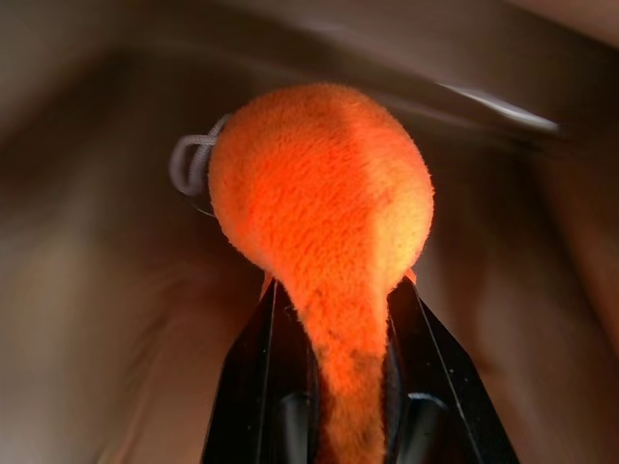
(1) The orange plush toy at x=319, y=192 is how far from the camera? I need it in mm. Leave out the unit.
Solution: 68
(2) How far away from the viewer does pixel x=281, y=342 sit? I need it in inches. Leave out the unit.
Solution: 2.5
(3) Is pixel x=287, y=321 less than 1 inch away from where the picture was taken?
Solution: No.
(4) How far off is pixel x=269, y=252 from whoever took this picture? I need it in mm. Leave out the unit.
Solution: 70
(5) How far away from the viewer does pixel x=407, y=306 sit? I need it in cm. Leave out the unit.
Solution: 7.1
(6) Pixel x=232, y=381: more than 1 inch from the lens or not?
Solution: Yes.
